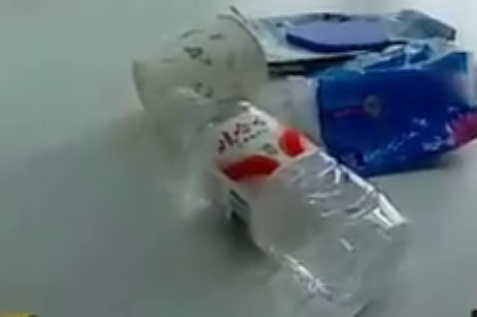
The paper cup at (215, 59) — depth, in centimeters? approx. 31.0 centimeters
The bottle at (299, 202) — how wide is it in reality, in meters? approx. 0.057 meters
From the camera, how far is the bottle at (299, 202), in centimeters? approx. 20.4 centimeters
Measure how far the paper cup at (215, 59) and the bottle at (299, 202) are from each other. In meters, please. approx. 0.142 meters
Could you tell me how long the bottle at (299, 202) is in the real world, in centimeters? approx. 13.1 centimeters
